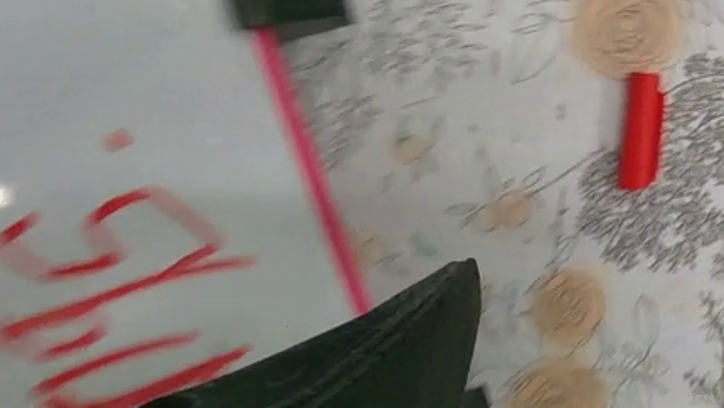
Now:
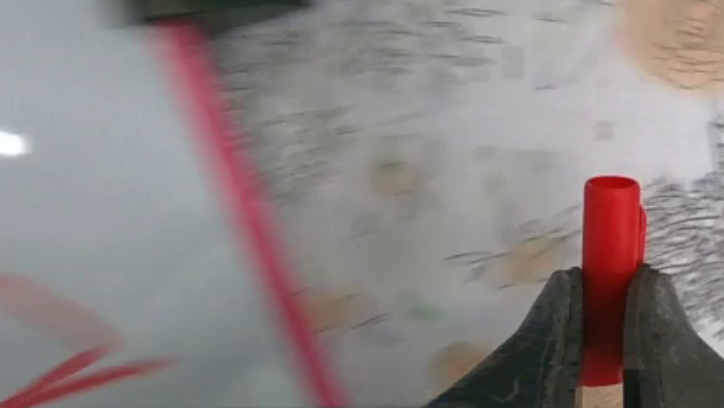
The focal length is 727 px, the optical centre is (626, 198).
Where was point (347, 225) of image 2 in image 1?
[372, 184]
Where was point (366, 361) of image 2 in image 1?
[384, 290]
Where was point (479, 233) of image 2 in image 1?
[469, 189]
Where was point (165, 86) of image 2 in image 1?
[257, 73]
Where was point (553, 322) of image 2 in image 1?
on the gripper
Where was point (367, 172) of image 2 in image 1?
[388, 144]
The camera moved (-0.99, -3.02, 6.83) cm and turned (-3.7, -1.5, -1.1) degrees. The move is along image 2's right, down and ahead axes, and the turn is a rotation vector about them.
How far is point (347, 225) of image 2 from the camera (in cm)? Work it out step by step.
Same point in image 1: (372, 184)
Lens distortion: small
With the camera's turn undone = (372, 184) rotated by (3.7, 1.5, 1.1) degrees = (393, 133)
Parallax in y = 133 − 225 = -92 px
Pixels from centre = 133 − 198 = -65 px
Depth = (focal length × move down − pixels from centre × move ahead) ÷ parallax = (727 × (-3.02) − (-65) × 6.83) ÷ (-92) = (-2195.54 − (-443.95)) ÷ (-92) = -1751.59 ÷ (-92) = 19.0 cm
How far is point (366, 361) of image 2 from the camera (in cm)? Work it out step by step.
Same point in image 1: (384, 290)
Lens distortion: small
With the camera's turn undone = (384, 290) rotated by (3.7, 1.5, 1.1) degrees = (405, 238)
Parallax in y = 238 − 361 = -123 px
Pixels from centre = 238 − 198 = 40 px
Depth = (focal length × move down − pixels from centre × move ahead) ÷ parallax = (727 × (-3.02) − 40 × 6.83) ÷ (-123) = (-2195.54 − 273.2) ÷ (-123) = -2468.74 ÷ (-123) = 20.1 cm
